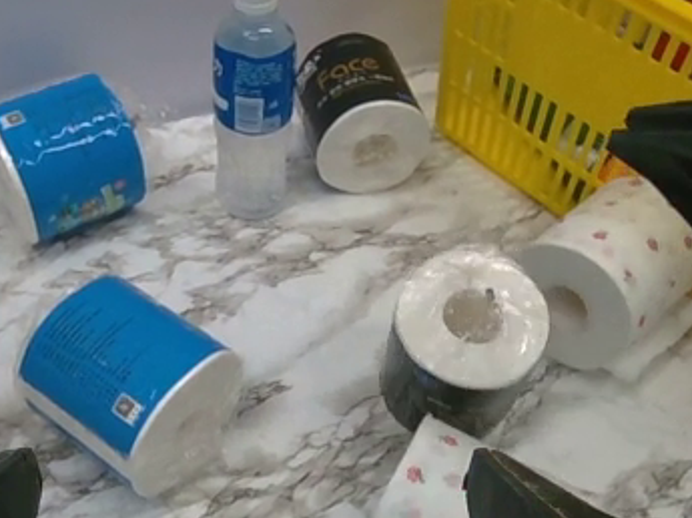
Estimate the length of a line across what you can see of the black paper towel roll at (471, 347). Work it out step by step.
Physical size ≈ 9.7 cm
Endpoints: (391, 327), (539, 364)
Size in pixels = √((539 − 391)² + (364 − 327)²) = 153 px
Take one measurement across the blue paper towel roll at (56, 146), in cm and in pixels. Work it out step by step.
Physical size ≈ 11.0 cm
Endpoints: (38, 91), (84, 228)
Size in pixels = √((84 − 38)² + (228 − 91)²) = 145 px
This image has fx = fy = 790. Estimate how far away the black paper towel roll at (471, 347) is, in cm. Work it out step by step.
Distance = focal length × physical size / size in pixels = 790 × 9.7 / 153 = 50.1 cm
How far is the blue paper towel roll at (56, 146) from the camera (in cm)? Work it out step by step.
Distance = focal length × physical size / size in pixels = 790 × 11.0 / 145 = 59.9 cm
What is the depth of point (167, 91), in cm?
75.2
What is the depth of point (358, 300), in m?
0.653
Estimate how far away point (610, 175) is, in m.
0.637
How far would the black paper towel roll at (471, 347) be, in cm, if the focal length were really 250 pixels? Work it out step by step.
Distance = focal length × physical size / size in pixels = 250 × 9.7 / 153 = 15.8 cm
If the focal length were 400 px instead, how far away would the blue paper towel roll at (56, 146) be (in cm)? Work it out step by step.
Distance = focal length × physical size / size in pixels = 400 × 11.0 / 145 = 30.3 cm
